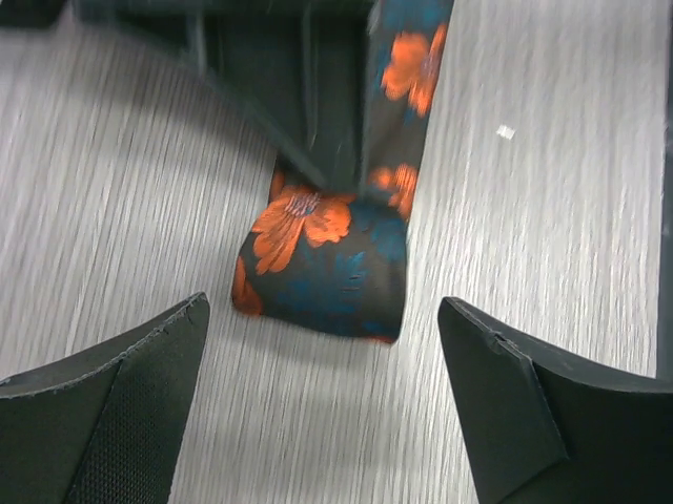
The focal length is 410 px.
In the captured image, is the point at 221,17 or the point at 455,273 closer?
the point at 221,17

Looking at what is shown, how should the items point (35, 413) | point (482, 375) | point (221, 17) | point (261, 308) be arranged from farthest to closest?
point (261, 308) → point (221, 17) → point (482, 375) → point (35, 413)

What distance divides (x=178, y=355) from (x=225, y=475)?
85mm

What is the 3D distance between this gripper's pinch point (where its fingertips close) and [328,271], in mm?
13

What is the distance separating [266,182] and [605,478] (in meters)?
0.168

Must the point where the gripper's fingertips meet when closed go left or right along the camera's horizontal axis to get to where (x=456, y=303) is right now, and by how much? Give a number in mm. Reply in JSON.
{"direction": "right", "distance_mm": 43}

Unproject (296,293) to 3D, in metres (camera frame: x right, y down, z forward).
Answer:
(-0.016, 0.015, 0.158)

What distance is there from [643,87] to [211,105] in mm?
244

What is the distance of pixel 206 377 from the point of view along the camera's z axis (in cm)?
18.0

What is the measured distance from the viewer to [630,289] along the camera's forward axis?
216 millimetres

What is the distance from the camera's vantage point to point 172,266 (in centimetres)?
18.5

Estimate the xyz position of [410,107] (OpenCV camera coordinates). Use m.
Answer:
(0.031, -0.062, 0.175)

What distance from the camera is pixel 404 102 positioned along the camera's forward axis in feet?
0.568

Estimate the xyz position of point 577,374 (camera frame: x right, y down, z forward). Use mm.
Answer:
(46, 23, 78)

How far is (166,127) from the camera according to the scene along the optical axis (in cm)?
19.5

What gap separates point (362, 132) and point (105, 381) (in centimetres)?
12.0

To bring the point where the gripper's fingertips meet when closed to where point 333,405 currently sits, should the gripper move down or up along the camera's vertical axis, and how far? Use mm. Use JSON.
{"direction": "down", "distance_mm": 50}

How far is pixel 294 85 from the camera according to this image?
152 mm

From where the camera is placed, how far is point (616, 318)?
0.213 meters

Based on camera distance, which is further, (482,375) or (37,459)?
(482,375)

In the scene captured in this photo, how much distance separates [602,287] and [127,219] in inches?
9.35

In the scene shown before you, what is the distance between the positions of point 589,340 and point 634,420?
6.97 inches

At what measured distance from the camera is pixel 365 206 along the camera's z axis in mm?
168

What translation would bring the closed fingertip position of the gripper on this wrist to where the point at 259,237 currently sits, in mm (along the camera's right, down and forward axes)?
(-27, -25, 11)

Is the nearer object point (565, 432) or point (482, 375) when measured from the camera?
point (565, 432)

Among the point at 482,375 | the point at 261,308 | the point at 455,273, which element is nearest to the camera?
the point at 482,375

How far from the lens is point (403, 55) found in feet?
0.565
